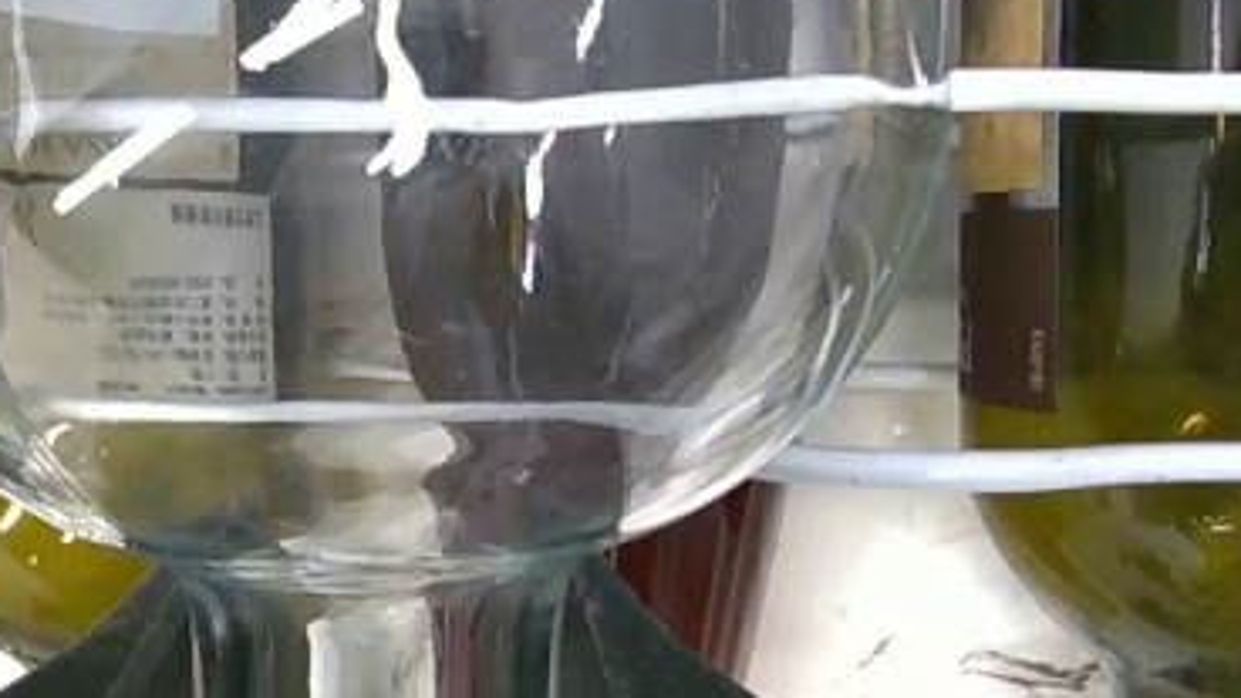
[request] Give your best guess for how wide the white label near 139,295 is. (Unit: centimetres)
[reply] 2.0 centimetres
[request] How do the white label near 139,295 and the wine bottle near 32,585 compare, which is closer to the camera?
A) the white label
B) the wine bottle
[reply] A
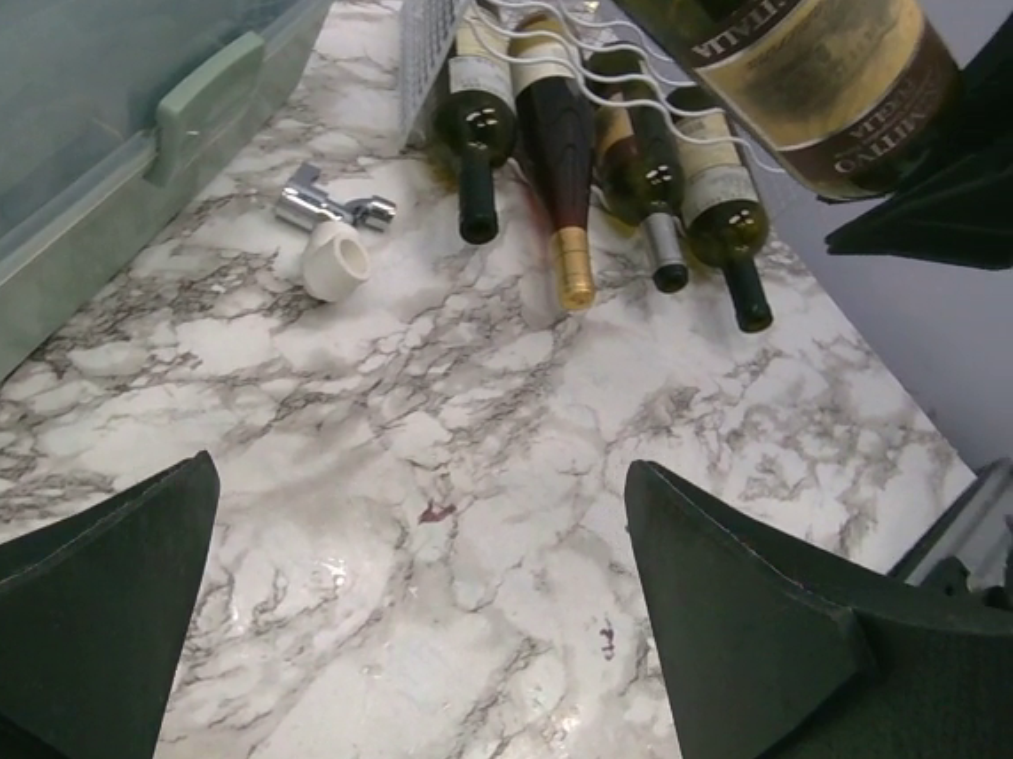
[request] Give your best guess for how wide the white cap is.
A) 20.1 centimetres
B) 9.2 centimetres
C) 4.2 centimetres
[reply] C
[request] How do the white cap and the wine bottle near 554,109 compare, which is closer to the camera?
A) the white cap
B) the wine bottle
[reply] A
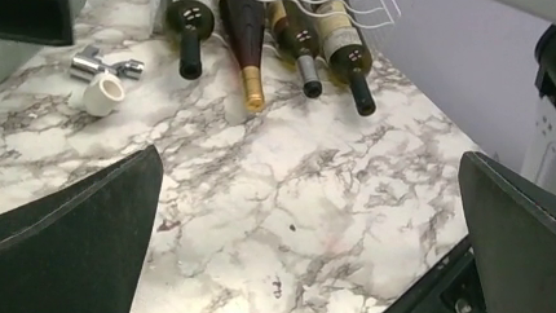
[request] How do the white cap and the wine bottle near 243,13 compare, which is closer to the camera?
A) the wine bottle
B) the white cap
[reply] B
